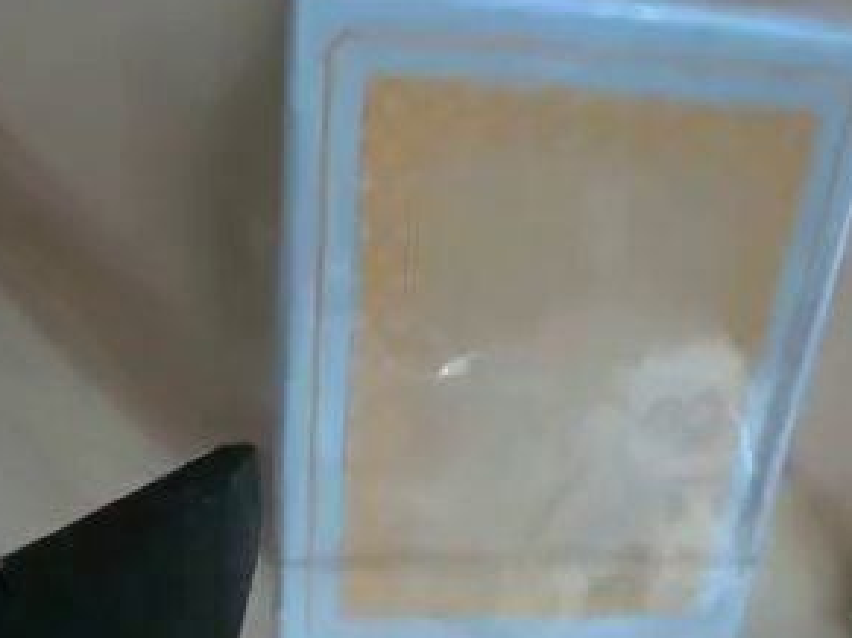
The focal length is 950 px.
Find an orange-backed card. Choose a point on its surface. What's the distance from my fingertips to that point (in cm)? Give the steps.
Where the fingertips would meet: pixel (591, 479), depth ≈ 11.0 cm
Orange-backed card: pixel (566, 320), depth ≈ 11.8 cm
Ahead = object depth - fingertip depth = 11.8 - 11.0 = 0.8 cm
Right of the fingertips ≈ -0.2 cm
Down from the fingertips ≈ -1.8 cm
Distance = sqrt(ahead^2 + right^2 + down^2) = sqrt(0.8^2 + (-0.2)^2 + (-1.8)^2) = 2.0 cm
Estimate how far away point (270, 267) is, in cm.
12.5
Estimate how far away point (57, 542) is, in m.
0.079
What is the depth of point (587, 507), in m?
0.131
